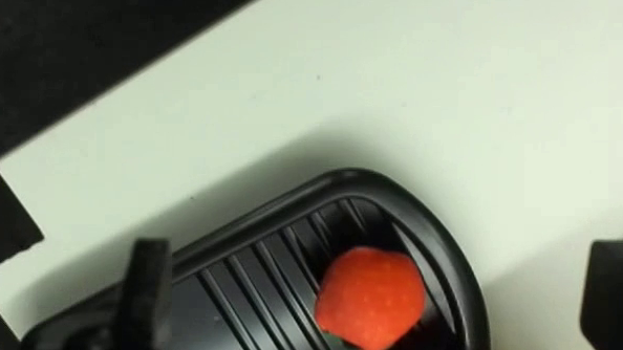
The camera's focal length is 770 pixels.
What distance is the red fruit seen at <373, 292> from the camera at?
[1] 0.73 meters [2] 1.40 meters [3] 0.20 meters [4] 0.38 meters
4
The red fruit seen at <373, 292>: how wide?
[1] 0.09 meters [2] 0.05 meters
2
